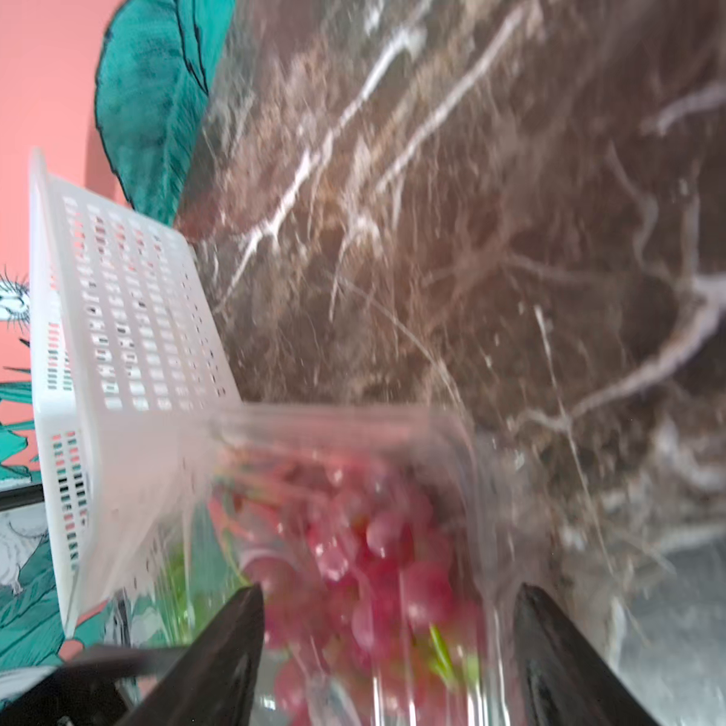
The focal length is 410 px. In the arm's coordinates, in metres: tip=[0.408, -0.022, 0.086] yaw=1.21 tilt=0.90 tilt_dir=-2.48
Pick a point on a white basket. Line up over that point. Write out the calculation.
White basket: at (117, 296)
Going straight down, the gripper lands at: (536, 520)
Error right in the image ≈ -0.247 m
Error up in the image ≈ 0.088 m
Image right, in the arm's axes = (cos(yaw), sin(yaw)) = (cos(1.21), sin(1.21)) = (0.353, 0.936)
Image up, in the arm's axes = (-sin(yaw), cos(yaw)) = (-0.936, 0.353)
Move = error right × image right + error up × image up = -0.247 × (0.353, 0.936) + 0.088 × (-0.936, 0.353) = (-0.170, -0.200) m
New position = tip + move = (0.408, -0.022) + (-0.170, -0.200) = (0.238, -0.222) m
Length of the move = √((-0.170)² + (-0.200)²) = 0.262 m
Lined up before moving (within 0.02 m)? 0.262 ≥ 0.02, so no
